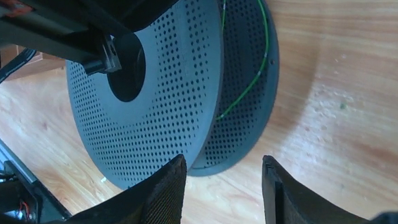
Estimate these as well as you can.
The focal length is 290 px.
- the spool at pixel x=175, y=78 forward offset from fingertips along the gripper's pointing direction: 0.062 m
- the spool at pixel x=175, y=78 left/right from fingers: 0.034 m left
